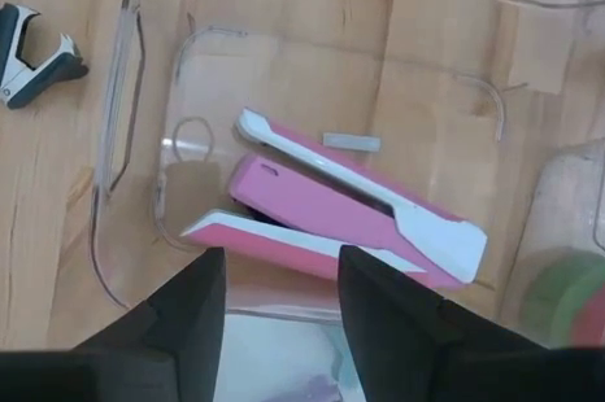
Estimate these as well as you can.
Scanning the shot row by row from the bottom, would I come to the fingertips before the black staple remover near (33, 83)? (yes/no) Yes.
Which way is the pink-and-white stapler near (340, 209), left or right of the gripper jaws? right
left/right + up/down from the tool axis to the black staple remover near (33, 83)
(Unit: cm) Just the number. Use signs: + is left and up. (13.4, 2.9)
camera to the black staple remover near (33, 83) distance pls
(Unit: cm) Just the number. 24.1
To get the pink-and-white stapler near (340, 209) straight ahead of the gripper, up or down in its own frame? down
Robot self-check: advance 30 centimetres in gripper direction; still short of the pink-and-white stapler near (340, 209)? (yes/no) No.
